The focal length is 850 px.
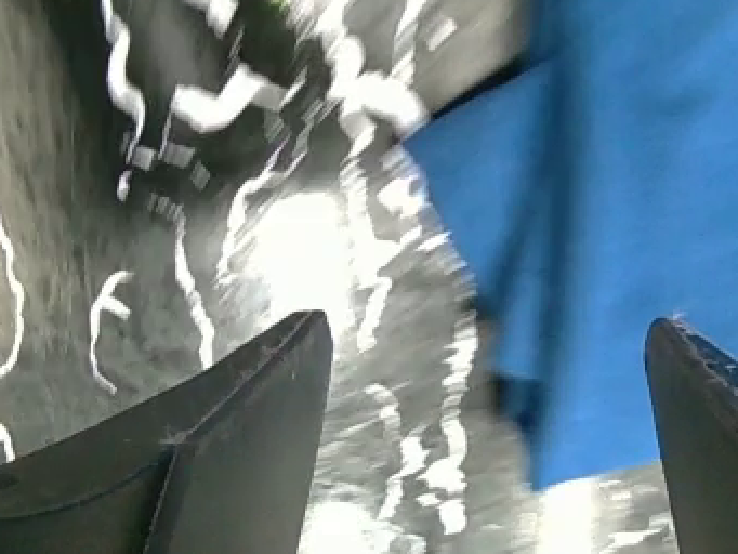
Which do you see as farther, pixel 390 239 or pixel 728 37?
pixel 390 239

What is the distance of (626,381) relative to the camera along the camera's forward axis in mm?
200

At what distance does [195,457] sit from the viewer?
0.294ft

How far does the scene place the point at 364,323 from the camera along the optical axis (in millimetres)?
202

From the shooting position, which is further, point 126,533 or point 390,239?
point 390,239

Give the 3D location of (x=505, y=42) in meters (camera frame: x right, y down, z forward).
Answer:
(0.030, -0.052, 0.182)

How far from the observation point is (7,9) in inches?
6.06

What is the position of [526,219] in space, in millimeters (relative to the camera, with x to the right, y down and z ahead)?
(36, -13, 189)

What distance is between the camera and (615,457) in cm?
21.2

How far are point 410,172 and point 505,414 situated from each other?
0.253ft

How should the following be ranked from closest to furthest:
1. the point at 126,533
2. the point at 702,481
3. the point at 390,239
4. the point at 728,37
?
the point at 126,533 → the point at 702,481 → the point at 728,37 → the point at 390,239

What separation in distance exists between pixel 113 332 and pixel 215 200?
35 millimetres

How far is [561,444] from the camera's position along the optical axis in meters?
0.207

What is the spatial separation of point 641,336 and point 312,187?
3.34 inches

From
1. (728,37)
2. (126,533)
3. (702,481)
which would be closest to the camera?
(126,533)

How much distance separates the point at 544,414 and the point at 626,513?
7.9 centimetres

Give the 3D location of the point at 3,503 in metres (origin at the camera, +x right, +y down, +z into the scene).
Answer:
(-0.028, 0.017, 0.070)

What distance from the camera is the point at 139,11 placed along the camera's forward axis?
160 mm

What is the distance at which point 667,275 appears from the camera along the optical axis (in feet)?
0.630

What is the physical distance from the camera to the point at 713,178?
0.185 metres

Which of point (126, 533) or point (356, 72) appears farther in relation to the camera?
point (356, 72)

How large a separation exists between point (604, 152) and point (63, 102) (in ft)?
0.354

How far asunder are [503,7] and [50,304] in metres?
0.111
